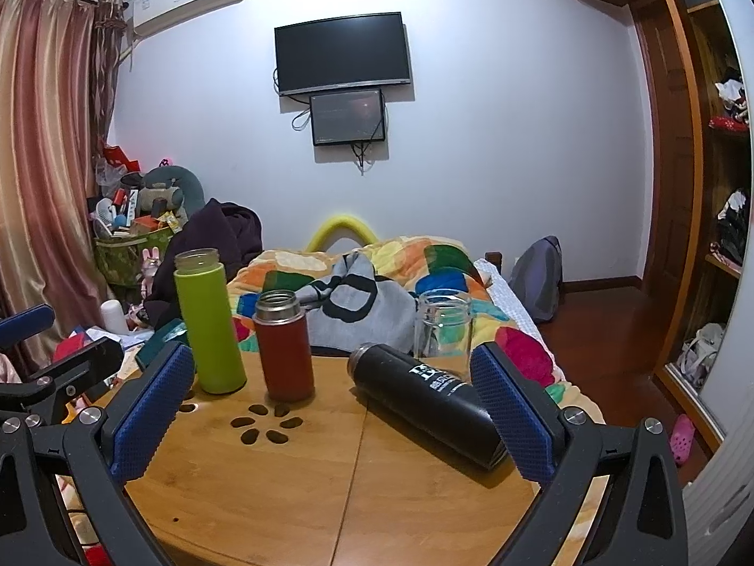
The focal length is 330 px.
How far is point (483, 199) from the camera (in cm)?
172.6
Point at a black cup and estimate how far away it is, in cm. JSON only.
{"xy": [425, 398], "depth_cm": 27.6}
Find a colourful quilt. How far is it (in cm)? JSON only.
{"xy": [422, 268], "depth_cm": 97.5}
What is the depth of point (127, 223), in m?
1.72
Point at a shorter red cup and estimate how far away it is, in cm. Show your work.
Pixel: (282, 347)
Edges: (259, 351), (309, 342)
Size in pixels = √((309 − 259)² + (351 − 342)²) = 51 px
Real size ≈ 5.8 cm
Distance from the camera = focal length × real size / size in pixels = 330 × 5.8 / 51 = 37.5 cm
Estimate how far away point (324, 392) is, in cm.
38.0
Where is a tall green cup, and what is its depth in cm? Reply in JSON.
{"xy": [209, 323], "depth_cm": 36.4}
